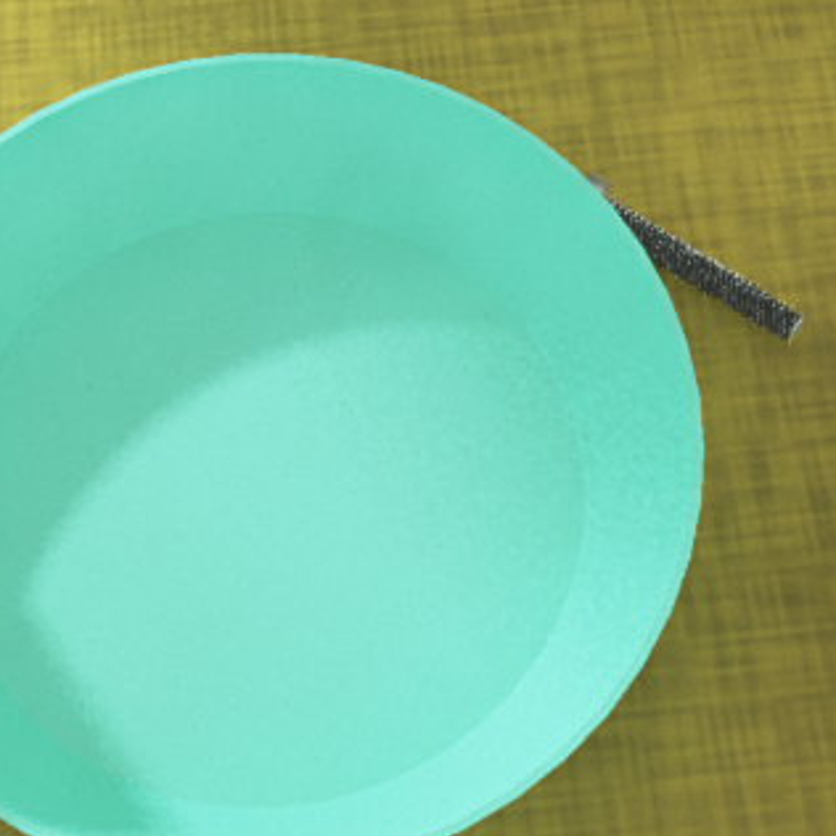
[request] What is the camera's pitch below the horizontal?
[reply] 66°
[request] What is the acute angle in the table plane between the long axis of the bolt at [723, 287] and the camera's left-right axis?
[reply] 36°
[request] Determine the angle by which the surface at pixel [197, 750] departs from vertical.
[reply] 90°
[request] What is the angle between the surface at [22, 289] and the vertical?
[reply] 36°
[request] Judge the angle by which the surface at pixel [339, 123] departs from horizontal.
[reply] 61°
